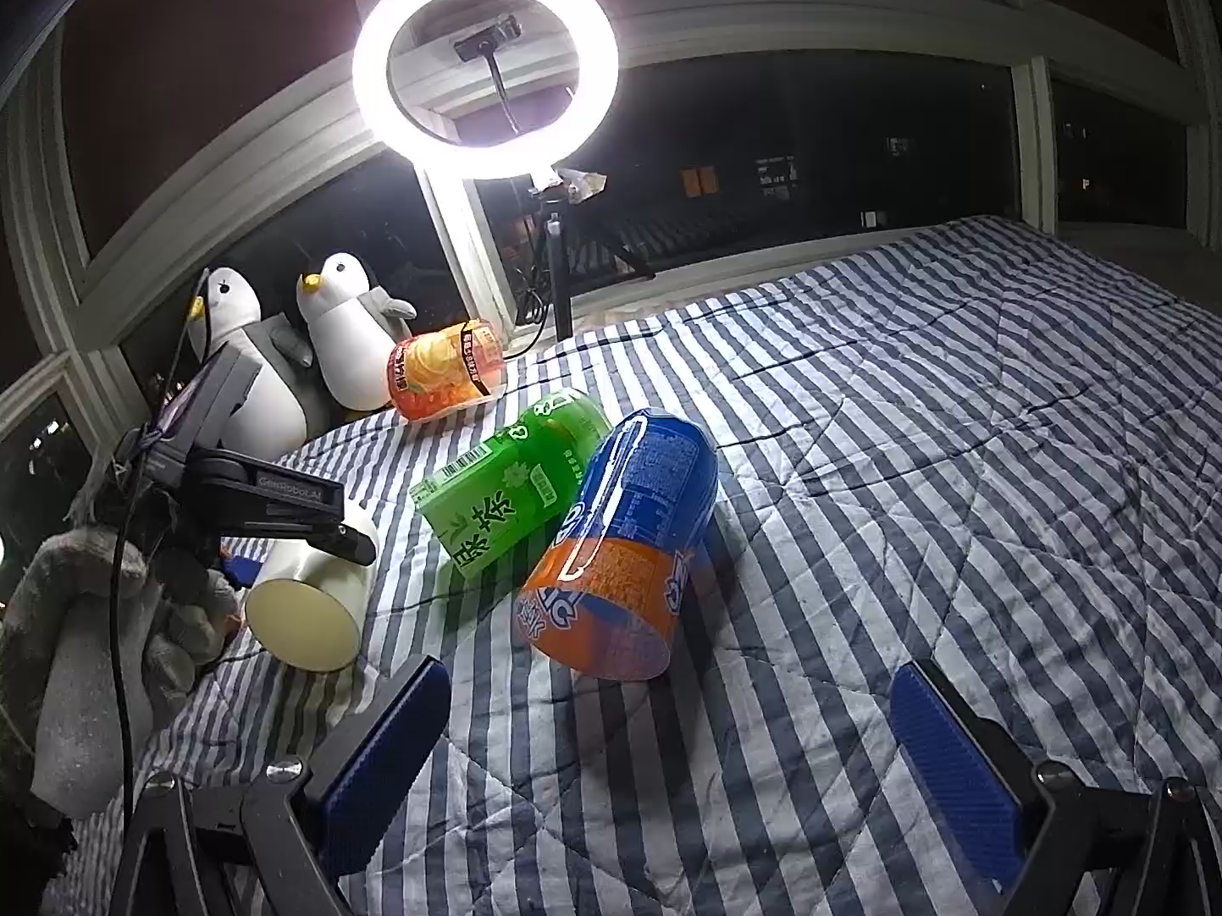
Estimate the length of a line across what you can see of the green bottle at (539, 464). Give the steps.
True size ≈ 11.5 cm
Edges: (436, 535), (606, 420)
Size in pixels = √((606 - 436)² + (535 - 420)²) = 205 px
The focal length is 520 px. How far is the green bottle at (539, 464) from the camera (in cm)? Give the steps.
Depth = focal length × true size / size in pixels = 520 × 11.5 / 205 = 29.2 cm
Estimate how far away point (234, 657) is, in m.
0.282
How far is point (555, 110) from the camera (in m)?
0.465
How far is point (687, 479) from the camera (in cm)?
23.8
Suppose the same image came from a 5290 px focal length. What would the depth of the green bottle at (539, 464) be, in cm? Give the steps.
Depth = focal length × true size / size in pixels = 5290 × 11.5 / 205 = 296.8 cm
